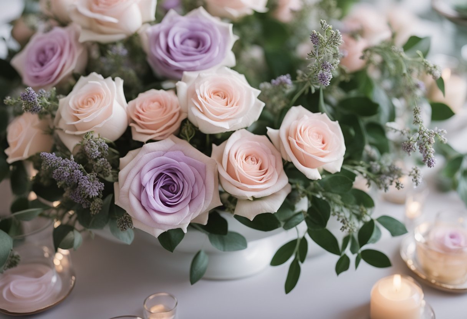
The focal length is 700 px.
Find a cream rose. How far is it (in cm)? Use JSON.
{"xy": [252, 173], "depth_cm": 55.8}
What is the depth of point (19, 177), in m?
0.685
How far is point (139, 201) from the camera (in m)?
0.552
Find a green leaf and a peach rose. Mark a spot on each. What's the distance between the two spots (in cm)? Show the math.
Green leaf: at (260, 222), depth ≈ 59.2 cm
Peach rose: at (218, 100), depth ≈ 57.5 cm
Gap in the image plane ≈ 10.8 cm
Depth gap = 59.2 − 57.5 = 1.7 cm
Straight-line distance = √(gap in the image plane² + depth gap²) = √(10.8² + 1.7²) = 10.9 cm
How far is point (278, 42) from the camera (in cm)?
80.8
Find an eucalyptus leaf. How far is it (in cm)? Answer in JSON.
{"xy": [198, 267], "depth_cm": 62.4}
